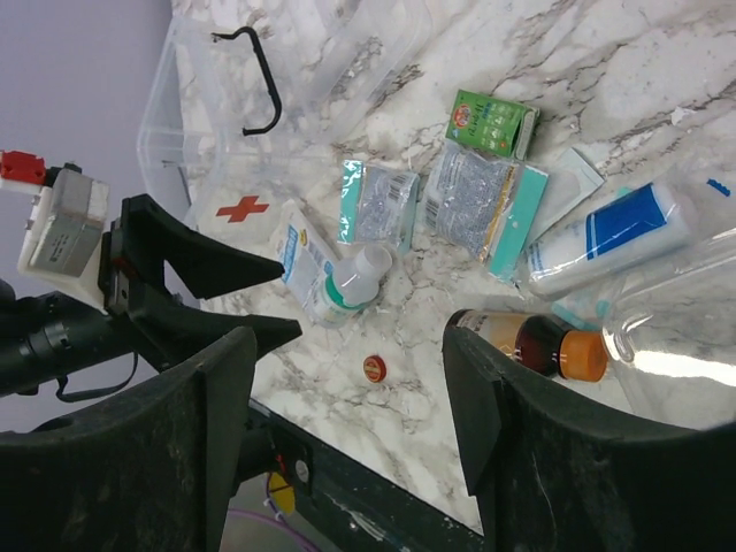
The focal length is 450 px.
Q: What depth would a depth sensor at the camera report for the brown bottle at (529,343)? No need to be exact. Answer in a sentence.
A: From where the picture was taken, the brown bottle at (529,343) is about 11 in away.
Q: Which is the more distant of the spot at (378,414) and the spot at (599,372)? Answer in a sentence.
A: For the spot at (378,414) versus the spot at (599,372), the deeper object is the spot at (378,414).
Q: Please tell me whether the spot at (357,91) or the spot at (46,437) is farther from the camera. Answer in a sentence.
A: Between the spot at (357,91) and the spot at (46,437), the greater distance from the camera belongs to the spot at (357,91).
Q: What's nearer the camera in this picture, the spot at (449,248) or the spot at (93,121)? Answer in a sentence.
A: Of the two, the spot at (449,248) and the spot at (93,121), the one nearest the camera is the spot at (449,248).
Q: depth from camera for the spot at (315,298)
No need to be exact. Answer in a sentence.
A: From where the picture was taken, the spot at (315,298) is about 17 in away.
